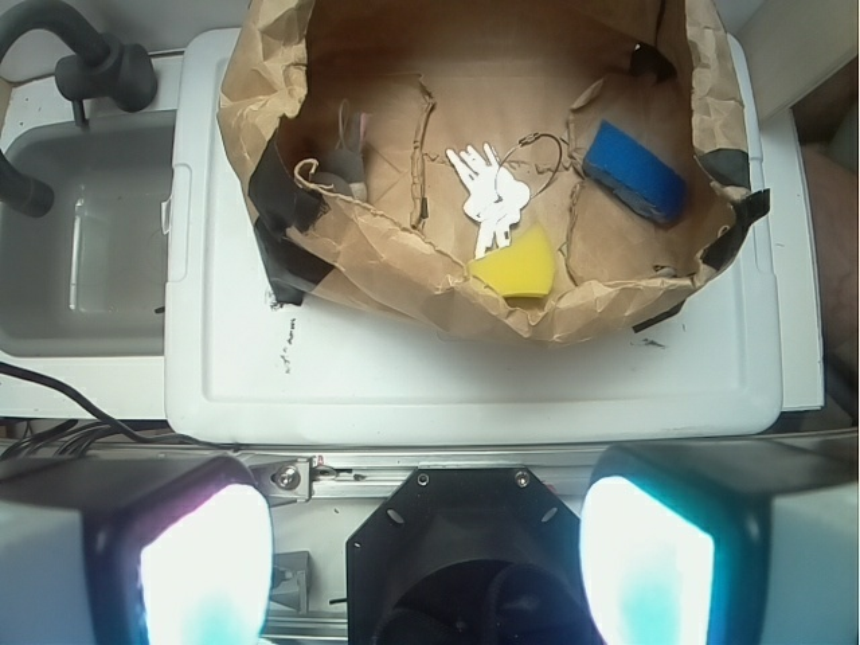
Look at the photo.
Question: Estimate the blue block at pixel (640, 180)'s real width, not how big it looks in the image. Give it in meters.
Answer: 0.031 m.

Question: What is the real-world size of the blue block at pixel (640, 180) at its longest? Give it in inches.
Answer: 2.7 in.

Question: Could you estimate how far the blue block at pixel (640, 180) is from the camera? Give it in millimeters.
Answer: 267 mm.

